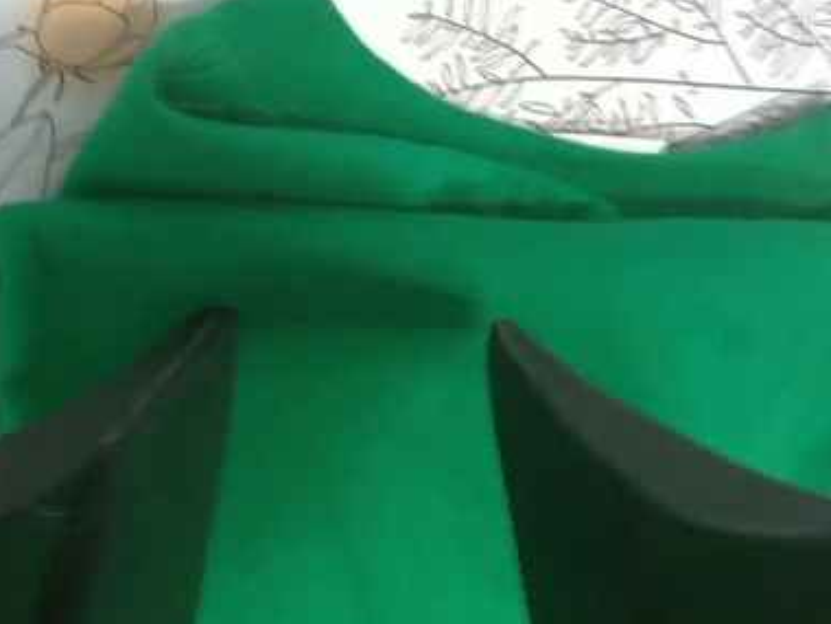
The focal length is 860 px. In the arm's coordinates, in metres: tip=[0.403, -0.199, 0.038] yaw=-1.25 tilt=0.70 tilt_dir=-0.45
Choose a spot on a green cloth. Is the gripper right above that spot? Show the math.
Green cloth: at (744, 287)
Going straight down, the gripper lands at: (326, 311)
Gap right in the picture: about 0.096 m
Gap up in the picture: about -0.011 m, after correcting for the viewing angle (in raw pixels, the point is above the landing spot)
Picture right, in the arm's axes = (cos(yaw), sin(yaw)) = (cos(-1.25), sin(-1.25)) = (0.315, -0.949)
Picture up, in the arm's axes = (-sin(yaw), cos(yaw)) = (0.949, 0.315)
Move = gap right * picture right + gap up * picture up = 0.096 * (0.315, -0.949) + (-0.011) * (0.949, 0.315) = (0.020, -0.095) m
Target = tip + move = (0.403, -0.199) + (0.020, -0.095) = (0.423, -0.294) m
Distance to move = sqrt(0.020^2 + (-0.095)^2) = 0.097 m
Lined up (within 0.02 m)? 0.097 >= 0.02, so no
